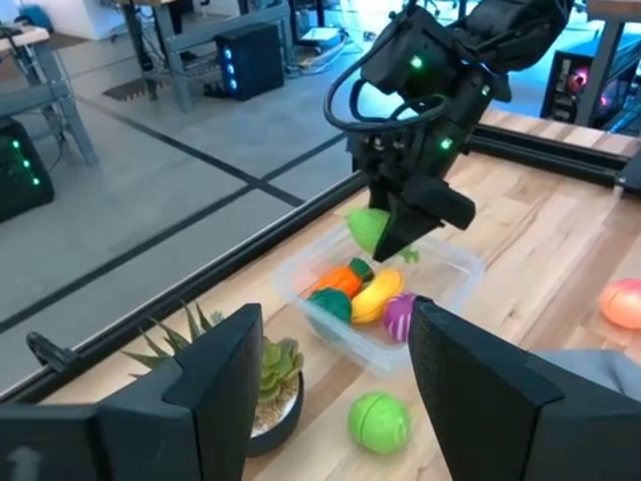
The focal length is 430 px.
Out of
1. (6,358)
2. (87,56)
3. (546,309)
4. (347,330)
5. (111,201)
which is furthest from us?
(87,56)

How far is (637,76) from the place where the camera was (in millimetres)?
2491

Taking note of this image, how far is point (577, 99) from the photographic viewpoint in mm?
2150

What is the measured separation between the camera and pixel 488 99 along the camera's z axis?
0.425m

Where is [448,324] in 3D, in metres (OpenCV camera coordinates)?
(0.026, 0.017, 0.091)

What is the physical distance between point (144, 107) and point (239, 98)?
826 millimetres

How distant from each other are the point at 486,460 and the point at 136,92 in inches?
171.84

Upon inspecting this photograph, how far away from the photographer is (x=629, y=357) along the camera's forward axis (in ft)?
1.429

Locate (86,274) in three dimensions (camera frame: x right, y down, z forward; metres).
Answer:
(-1.071, 0.155, 1.898)

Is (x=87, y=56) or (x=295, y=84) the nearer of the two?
(x=295, y=84)

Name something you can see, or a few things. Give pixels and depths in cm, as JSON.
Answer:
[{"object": "tupperware", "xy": [375, 301], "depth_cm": 47.7}]

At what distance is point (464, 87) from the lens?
1.369 ft

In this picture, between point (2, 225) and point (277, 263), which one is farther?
point (2, 225)

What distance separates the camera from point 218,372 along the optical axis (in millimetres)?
68

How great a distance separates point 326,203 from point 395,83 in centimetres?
29.3

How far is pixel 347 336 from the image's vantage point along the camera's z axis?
0.403 m

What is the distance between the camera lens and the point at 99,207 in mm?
2350

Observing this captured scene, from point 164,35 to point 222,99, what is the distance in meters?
0.676
